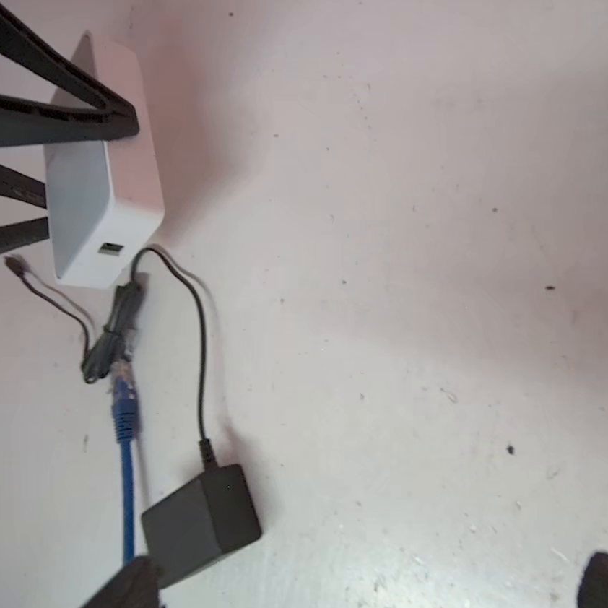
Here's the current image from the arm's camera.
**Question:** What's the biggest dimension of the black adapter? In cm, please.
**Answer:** 5.5

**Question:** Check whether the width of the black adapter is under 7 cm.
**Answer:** Yes.

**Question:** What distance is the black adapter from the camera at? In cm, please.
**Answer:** 21.3

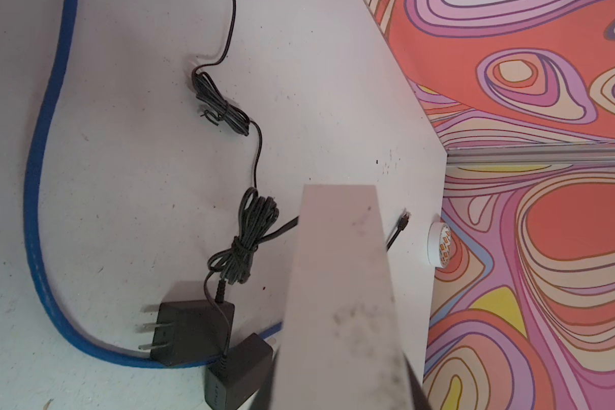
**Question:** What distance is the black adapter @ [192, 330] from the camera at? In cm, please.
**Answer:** 24.0

